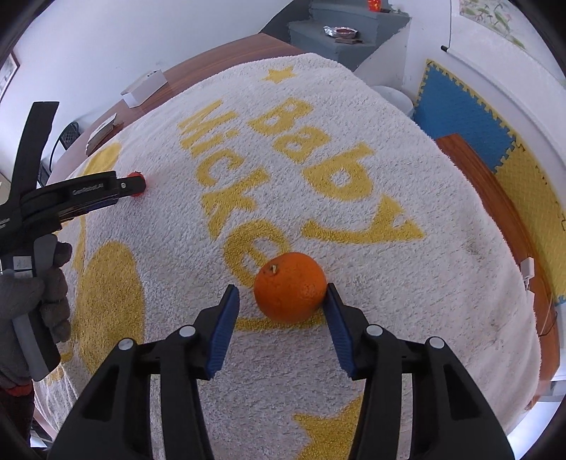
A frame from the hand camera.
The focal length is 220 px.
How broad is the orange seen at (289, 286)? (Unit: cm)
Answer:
My estimate is 3.8 centimetres.
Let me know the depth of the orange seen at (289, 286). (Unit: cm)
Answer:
Maybe 10.1 centimetres.
